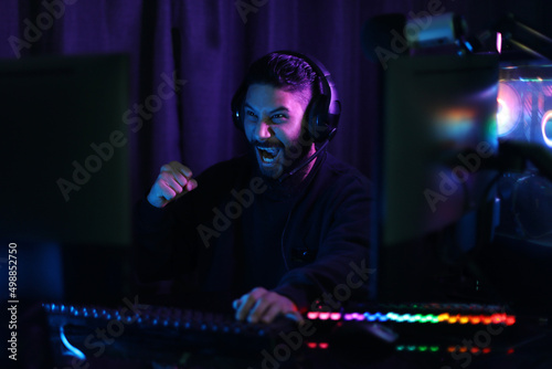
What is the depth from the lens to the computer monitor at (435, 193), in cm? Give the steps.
Edges: (442, 55), (432, 301)
Actual span across the view ≈ 36.8 cm
Apparent span = √((442 − 432)² + (301 − 55)²) = 246 px
Focal length ≈ 540 px
Distance from the camera = focal length × actual span / apparent span = 540 × 36.8 / 246 = 80.8 cm
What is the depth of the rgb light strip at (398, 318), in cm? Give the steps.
Edges: (306, 317), (515, 319)
Actual span across the view ≈ 35.0 cm
Apparent span = √((515 − 306)² + (319 − 317)²) = 209 px
Distance from the camera = focal length × actual span / apparent span = 540 × 35.0 / 209 = 90.4 cm
